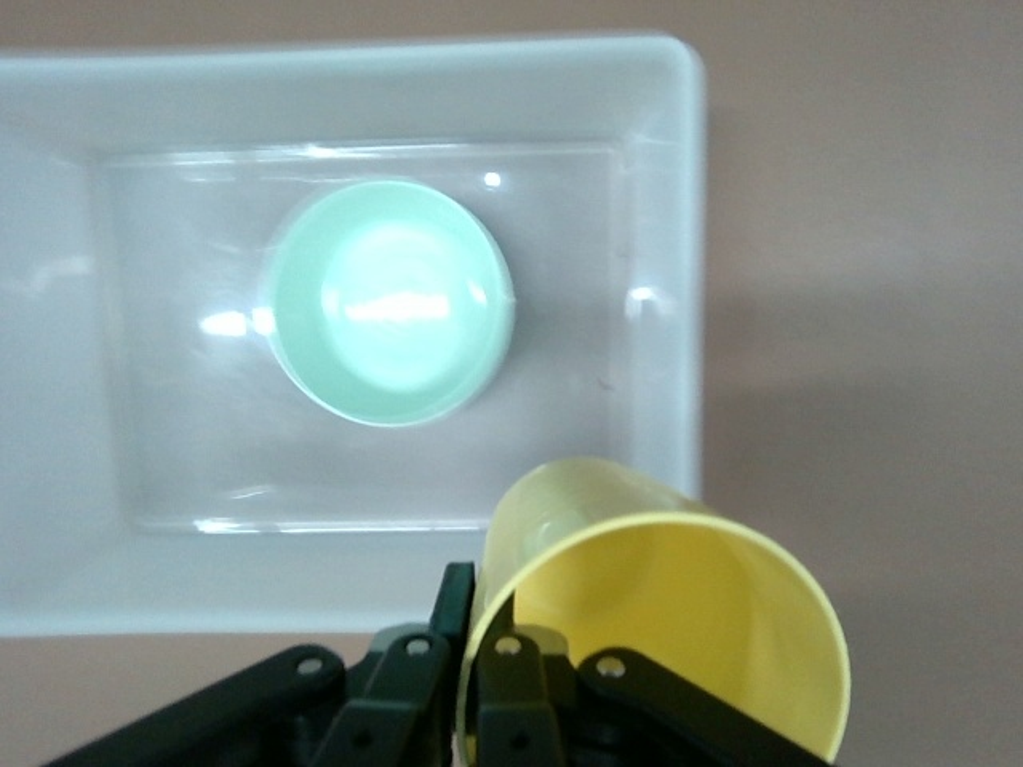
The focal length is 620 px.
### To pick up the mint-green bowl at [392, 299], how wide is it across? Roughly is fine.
Edge to edge, the mint-green bowl at [392, 299] spans 128 millimeters.

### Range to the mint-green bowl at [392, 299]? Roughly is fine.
The camera sees the mint-green bowl at [392, 299] at a depth of 348 millimeters.

